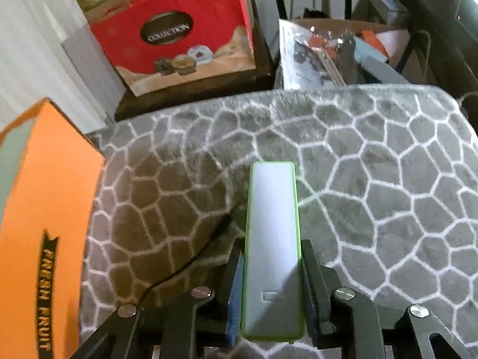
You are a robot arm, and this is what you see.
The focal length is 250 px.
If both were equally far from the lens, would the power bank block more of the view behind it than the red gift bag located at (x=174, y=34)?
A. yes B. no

B.

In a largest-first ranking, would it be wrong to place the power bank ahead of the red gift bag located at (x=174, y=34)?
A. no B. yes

B.

